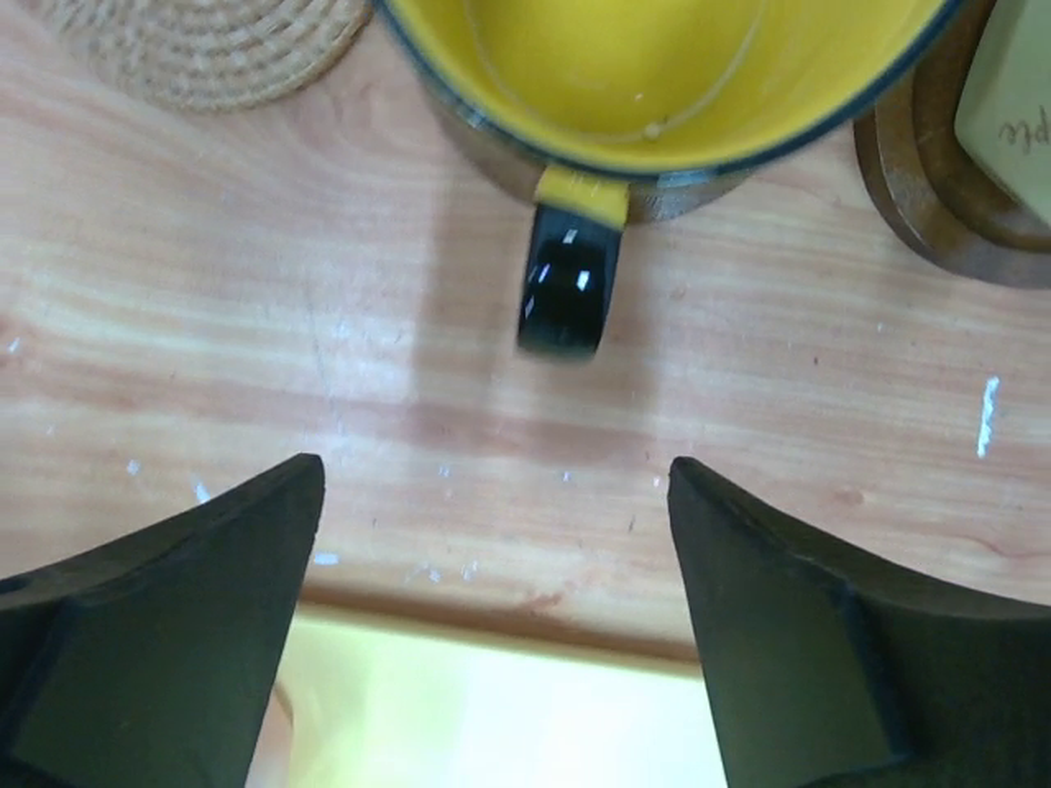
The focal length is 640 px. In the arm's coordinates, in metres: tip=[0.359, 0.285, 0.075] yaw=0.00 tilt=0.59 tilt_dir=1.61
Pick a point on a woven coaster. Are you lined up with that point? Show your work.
Woven coaster: pixel (202, 56)
Going straight down, the gripper lands at: (505, 405)
Offset right in the image ≈ -0.079 m
Offset up in the image ≈ 0.098 m
Image right, in the arm's axes = (cos(yaw), sin(yaw)) = (cos(0.00), sin(0.00)) = (1.000, 0.000)
Image up, in the arm's axes = (-sin(yaw), cos(yaw)) = (0.000, 1.000)
Move = offset right * image right + offset up * image up = -0.079 * (1.000, 0.000) + 0.098 * (0.000, 1.000) = (-0.079, 0.098) m
New position = tip + move = (0.359, 0.285) + (-0.079, 0.098) = (0.280, 0.383) m
Length of the move = sqrt((-0.079)^2 + 0.098^2) = 0.126 m
Lined up (within 0.02 m)? 0.126 >= 0.02, so no
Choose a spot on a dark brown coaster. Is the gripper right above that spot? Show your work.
Dark brown coaster: pixel (928, 189)
Going straight down, the gripper lands at: (505, 405)
Offset right in the image ≈ 0.113 m
Offset up in the image ≈ 0.065 m
Image right, in the arm's axes = (cos(yaw), sin(yaw)) = (cos(0.00), sin(0.00)) = (1.000, 0.000)
Image up, in the arm's axes = (-sin(yaw), cos(yaw)) = (0.000, 1.000)
Move = offset right * image right + offset up * image up = 0.113 * (1.000, 0.000) + 0.065 * (0.000, 1.000) = (0.113, 0.065) m
New position = tip + move = (0.359, 0.285) + (0.113, 0.065) = (0.472, 0.350) m
Length of the move = sqrt(0.113^2 + 0.065^2) = 0.130 m
Lined up (within 0.02 m)? 0.130 >= 0.02, so no
